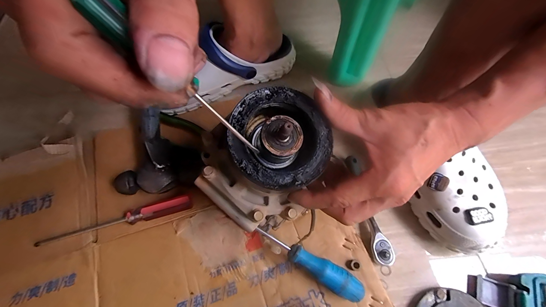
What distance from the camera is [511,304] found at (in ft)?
0.94

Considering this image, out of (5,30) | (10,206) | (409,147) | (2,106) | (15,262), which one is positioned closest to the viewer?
(409,147)

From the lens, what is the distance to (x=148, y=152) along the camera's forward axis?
1.042ft

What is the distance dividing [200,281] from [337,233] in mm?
185

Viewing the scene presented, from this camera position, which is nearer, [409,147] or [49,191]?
[409,147]

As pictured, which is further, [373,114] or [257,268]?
[257,268]

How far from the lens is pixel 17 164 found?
0.34m

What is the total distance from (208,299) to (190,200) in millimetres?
125

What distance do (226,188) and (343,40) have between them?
30.0 cm

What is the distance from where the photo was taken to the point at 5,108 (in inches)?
16.03

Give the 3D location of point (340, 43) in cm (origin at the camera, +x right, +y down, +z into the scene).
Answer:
(10.8, -17.5, 38.4)

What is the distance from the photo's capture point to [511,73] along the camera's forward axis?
175 mm

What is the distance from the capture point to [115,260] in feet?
0.99

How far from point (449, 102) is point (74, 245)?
1.440 ft

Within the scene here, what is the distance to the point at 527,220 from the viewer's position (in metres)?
0.34

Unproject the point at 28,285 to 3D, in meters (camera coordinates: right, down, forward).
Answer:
(-0.284, 0.154, 0.280)

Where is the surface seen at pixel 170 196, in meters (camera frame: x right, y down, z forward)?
(-0.146, 0.061, 0.342)

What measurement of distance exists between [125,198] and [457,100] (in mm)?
400

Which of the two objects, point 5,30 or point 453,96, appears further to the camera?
point 5,30

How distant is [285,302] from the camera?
0.29 metres

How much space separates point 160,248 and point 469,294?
0.40 meters

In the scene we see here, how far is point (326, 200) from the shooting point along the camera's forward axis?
0.20 metres

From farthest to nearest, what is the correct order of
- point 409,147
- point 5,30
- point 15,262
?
1. point 5,30
2. point 15,262
3. point 409,147
